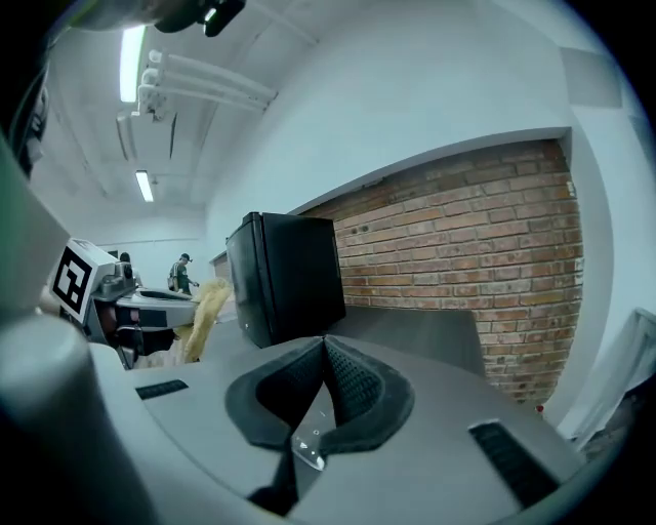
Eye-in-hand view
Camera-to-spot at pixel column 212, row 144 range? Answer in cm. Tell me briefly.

Estimated at 174.7 centimetres.

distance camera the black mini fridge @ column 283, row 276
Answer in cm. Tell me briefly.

Maybe 50.1 centimetres.

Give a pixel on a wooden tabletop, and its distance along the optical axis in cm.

I can't see the wooden tabletop here.

